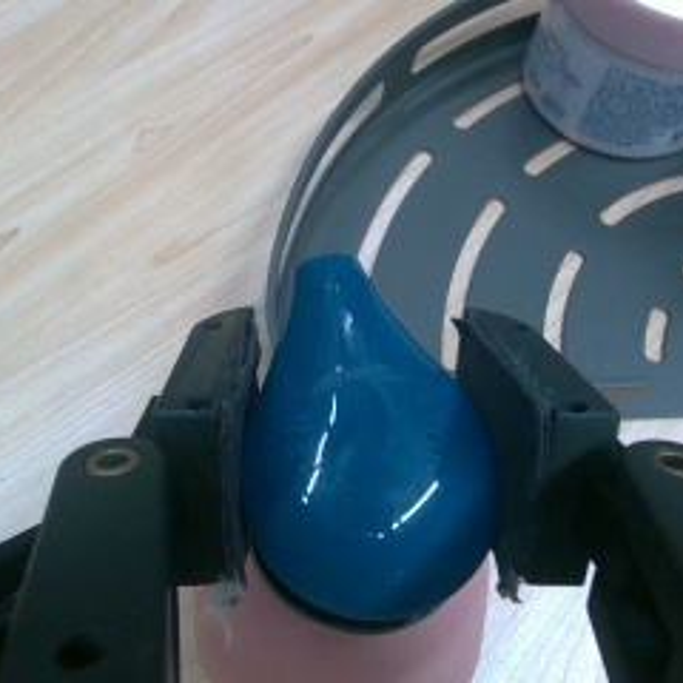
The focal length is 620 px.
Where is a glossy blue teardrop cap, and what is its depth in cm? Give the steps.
Location: (371, 470)
Endpoints: (272, 370), (452, 590)
Size in the image = sqrt((452 - 272)**2 + (590 - 370)**2) = 284 px
Real size ~ 4.1 cm
Distance = focal length * real size / size in the image = 620 * 4.1 / 284 = 9.0 cm
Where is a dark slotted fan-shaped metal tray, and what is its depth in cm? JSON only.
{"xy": [445, 189], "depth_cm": 27.5}
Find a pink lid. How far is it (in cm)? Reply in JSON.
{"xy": [675, 44], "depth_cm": 22.8}
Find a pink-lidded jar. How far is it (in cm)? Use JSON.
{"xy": [638, 64], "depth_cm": 24.0}
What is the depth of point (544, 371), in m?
0.09
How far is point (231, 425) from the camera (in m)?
0.08
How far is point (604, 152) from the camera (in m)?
0.28
